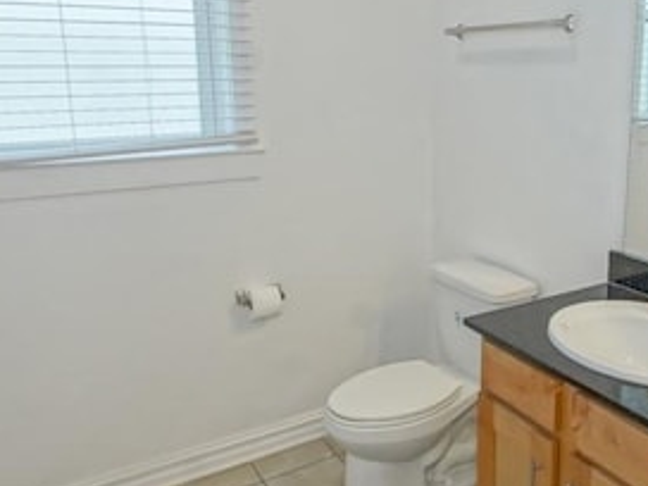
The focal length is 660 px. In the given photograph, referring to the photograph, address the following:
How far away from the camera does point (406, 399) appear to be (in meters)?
2.12

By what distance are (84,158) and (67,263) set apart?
336 mm

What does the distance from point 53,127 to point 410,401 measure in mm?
1376

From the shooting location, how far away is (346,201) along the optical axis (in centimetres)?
262

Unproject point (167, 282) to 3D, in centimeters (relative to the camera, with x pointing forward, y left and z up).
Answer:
(242, 50, -12)

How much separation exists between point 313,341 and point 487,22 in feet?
4.61

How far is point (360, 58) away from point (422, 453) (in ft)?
4.69

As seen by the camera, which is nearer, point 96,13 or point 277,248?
point 96,13

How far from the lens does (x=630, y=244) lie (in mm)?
1808

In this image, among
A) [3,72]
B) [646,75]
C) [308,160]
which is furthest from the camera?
[308,160]

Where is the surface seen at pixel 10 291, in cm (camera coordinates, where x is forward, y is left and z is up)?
(225, 91, -13)

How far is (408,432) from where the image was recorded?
2051 millimetres

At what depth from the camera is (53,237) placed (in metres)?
2.24

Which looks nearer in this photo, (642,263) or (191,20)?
(642,263)

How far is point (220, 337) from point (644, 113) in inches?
65.5

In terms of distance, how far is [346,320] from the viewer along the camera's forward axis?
9.01 ft

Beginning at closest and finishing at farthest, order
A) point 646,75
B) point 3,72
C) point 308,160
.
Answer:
point 646,75 → point 3,72 → point 308,160

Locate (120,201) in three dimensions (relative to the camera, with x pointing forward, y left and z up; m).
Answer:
(2.29, 0.63, 0.15)

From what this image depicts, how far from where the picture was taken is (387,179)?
267 cm

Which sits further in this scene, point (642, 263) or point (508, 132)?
point (508, 132)

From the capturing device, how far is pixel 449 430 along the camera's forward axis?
2261 mm

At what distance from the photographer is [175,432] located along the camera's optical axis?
2581 millimetres

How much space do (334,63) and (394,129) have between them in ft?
1.21
